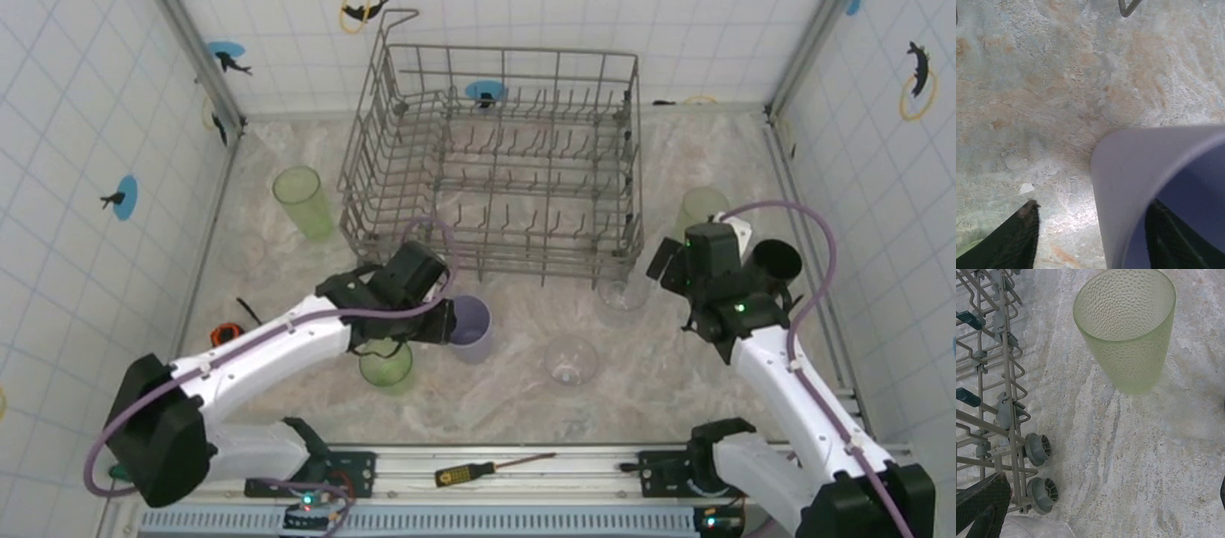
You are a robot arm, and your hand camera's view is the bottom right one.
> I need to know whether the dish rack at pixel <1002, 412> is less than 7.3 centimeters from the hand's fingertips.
no
